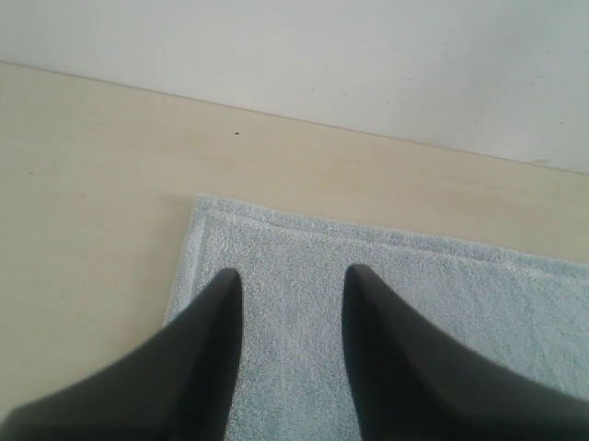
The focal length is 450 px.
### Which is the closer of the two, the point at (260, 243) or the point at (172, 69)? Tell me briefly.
The point at (260, 243) is closer.

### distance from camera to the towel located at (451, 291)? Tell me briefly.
Depth: 43.1cm.

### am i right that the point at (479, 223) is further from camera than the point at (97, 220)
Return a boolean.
True

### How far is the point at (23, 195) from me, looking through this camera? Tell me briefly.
I'd say 42.2cm.

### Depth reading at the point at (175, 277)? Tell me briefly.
I'd say 39.1cm.

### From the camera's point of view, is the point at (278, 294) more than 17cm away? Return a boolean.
True

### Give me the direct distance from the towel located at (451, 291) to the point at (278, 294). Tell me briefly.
16.6cm or so.

